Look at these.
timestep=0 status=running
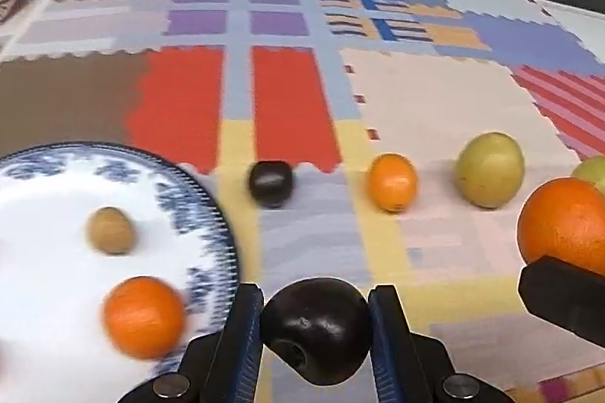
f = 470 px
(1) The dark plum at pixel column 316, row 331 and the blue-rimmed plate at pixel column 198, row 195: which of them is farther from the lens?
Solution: blue-rimmed plate
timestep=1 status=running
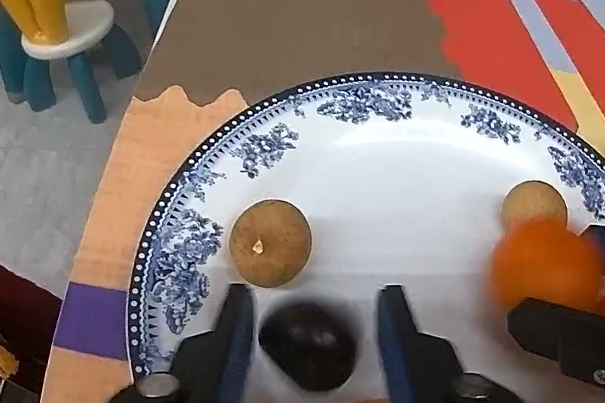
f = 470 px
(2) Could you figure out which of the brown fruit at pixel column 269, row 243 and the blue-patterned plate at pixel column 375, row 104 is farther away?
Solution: blue-patterned plate
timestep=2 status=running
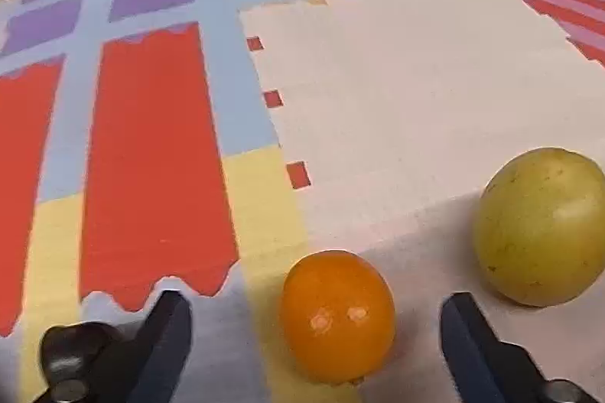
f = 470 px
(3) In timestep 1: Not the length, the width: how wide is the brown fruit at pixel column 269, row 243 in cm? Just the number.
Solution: 2.6
